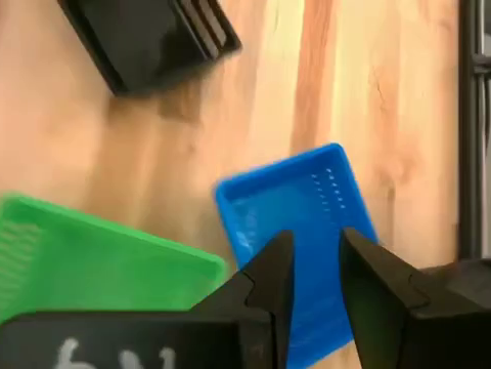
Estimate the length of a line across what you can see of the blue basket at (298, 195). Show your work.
Physical size ≈ 15.6 cm
Edges: (274, 164), (343, 345)
Apparent size = √((343 − 274)² + (345 − 164)²) = 194 px
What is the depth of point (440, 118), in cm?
42.7
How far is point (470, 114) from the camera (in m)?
0.423
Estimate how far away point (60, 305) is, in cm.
25.5
